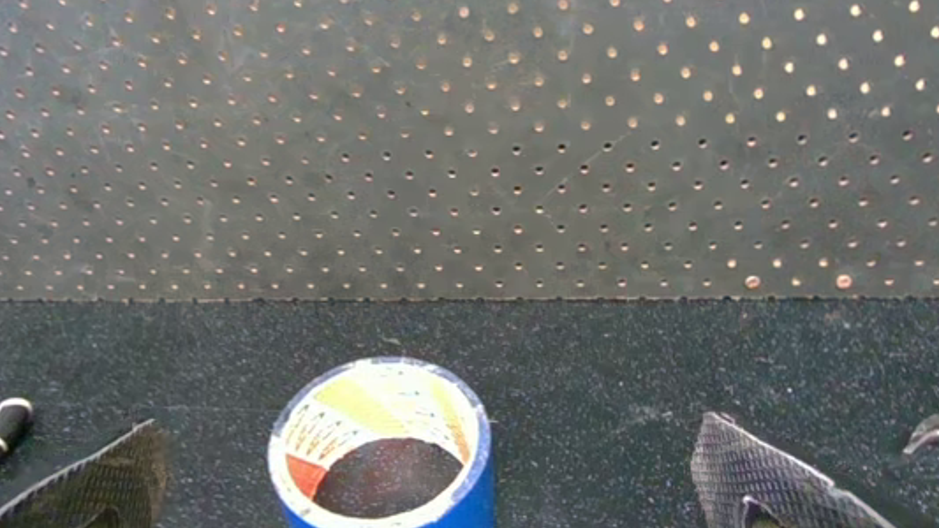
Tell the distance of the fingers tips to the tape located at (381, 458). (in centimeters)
19.7 cm
